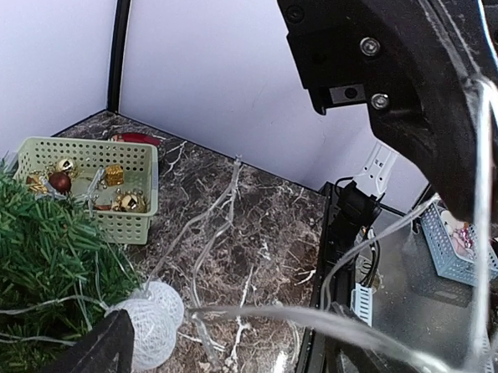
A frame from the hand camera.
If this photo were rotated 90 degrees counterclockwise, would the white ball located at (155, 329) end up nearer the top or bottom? bottom
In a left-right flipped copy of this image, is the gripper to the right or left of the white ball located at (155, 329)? left
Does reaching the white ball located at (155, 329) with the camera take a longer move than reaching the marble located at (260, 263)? no
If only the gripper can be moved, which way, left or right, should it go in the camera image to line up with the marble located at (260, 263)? right
